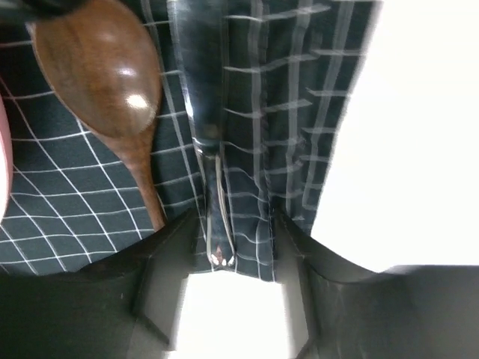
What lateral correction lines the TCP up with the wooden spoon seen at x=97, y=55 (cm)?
3.8 left

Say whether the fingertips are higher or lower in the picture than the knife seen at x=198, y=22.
lower

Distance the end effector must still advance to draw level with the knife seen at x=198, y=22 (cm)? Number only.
1.2

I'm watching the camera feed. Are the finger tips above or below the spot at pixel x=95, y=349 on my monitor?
above

